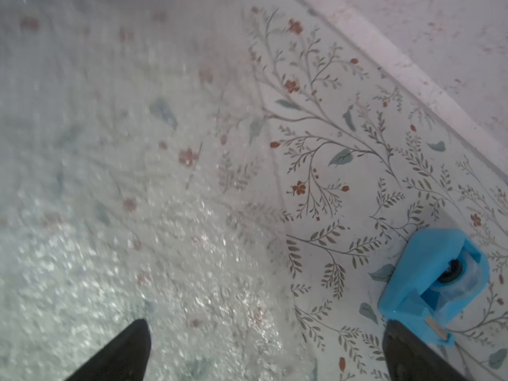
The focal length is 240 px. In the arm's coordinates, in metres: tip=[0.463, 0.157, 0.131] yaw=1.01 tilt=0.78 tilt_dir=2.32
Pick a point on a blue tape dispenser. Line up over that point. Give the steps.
Blue tape dispenser: at (435, 281)
Spot straight below the gripper: (234, 302)
Gap right in the image: about 0.176 m
Gap up in the image: about 0.016 m
Image right, in the arm's axes = (cos(yaw), sin(yaw)) = (cos(1.01), sin(1.01)) = (0.532, 0.847)
Image up, in the arm's axes = (-sin(yaw), cos(yaw)) = (-0.847, 0.532)
Move = gap right * image right + gap up * image up = 0.176 * (0.532, 0.847) + 0.016 * (-0.847, 0.532) = (0.080, 0.158) m
Goal = tip + move = (0.463, 0.157) + (0.080, 0.158) = (0.543, 0.315) m
Length of the move = sqrt(0.080^2 + 0.158^2) = 0.177 m
Lined up to begin with (within 0.02 m)? 0.177 >= 0.02, so no
